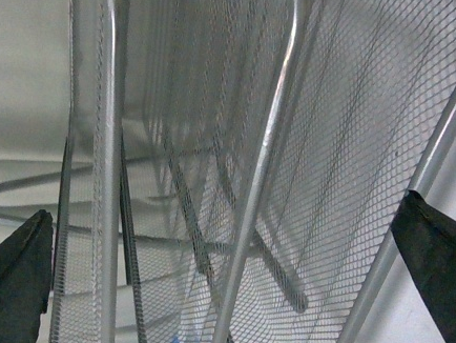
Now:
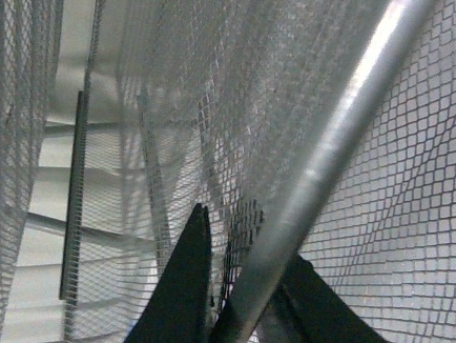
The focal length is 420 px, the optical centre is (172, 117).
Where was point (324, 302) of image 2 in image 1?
on the gripper
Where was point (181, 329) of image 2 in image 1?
on the gripper
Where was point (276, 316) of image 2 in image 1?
on the gripper
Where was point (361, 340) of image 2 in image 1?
on the gripper
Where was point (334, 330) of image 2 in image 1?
on the gripper
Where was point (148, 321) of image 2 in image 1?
on the gripper
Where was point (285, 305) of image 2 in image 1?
on the gripper
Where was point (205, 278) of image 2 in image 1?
on the gripper
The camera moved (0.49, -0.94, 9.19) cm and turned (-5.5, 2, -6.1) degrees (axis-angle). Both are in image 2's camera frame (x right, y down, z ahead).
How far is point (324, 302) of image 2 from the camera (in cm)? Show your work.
In image 1: it moves with the camera, so can't triangulate
Depth ≈ 6.7 cm
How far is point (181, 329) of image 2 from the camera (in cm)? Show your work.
In image 1: it moves with the camera, so can't triangulate
Depth ≈ 6.2 cm
